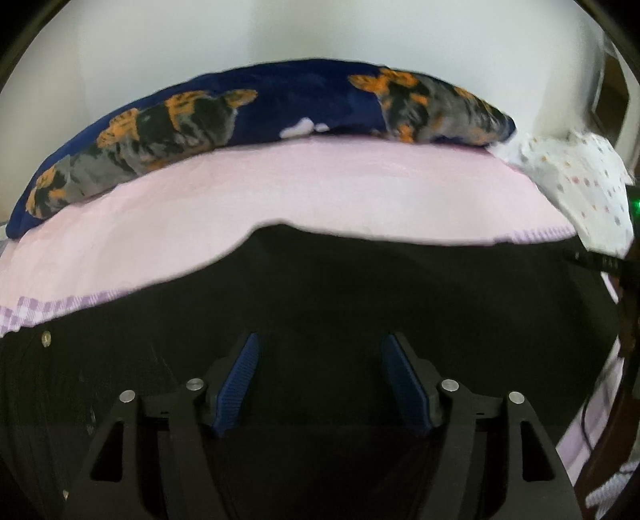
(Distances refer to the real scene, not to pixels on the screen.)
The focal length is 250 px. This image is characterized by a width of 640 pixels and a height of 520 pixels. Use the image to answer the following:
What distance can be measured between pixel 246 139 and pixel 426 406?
1.163ft

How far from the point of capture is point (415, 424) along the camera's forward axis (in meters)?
0.066

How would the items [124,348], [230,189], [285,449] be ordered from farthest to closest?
[230,189], [124,348], [285,449]

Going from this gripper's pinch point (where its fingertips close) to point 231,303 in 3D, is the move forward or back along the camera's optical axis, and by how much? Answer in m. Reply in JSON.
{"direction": "forward", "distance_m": 0.022}

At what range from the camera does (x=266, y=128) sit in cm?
29.3

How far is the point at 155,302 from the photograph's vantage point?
0.474 ft

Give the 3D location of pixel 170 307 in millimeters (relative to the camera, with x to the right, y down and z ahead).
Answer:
(-103, 25, 145)

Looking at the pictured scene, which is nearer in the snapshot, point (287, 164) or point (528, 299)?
point (528, 299)

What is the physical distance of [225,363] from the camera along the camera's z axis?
0.292 feet

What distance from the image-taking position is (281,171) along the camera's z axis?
277 millimetres

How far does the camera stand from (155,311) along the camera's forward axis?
5.55 inches

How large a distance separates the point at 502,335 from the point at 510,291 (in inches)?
2.21

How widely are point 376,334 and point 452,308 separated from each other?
67mm

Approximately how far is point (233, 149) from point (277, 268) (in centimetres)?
23.8

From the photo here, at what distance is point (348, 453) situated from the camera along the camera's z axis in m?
0.095

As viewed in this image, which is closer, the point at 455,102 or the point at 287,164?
the point at 287,164

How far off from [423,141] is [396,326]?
38.5 cm

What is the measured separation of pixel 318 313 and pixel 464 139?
491 millimetres

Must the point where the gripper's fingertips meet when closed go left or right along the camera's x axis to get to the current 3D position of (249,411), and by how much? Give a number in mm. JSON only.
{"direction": "left", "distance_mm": 38}

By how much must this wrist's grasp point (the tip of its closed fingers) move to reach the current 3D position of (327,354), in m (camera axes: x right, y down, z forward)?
(0.004, 0.014, 0.007)

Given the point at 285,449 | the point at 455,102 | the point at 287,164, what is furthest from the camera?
the point at 455,102

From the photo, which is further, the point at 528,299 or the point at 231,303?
the point at 528,299

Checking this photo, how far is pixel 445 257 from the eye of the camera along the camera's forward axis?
198 millimetres

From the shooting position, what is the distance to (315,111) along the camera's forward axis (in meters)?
0.292

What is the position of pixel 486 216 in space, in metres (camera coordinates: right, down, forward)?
(0.218, -0.071, 0.269)

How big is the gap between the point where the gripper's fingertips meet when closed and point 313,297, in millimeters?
33

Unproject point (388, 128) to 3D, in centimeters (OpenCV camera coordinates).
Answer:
(11.2, -23.6, 35.5)
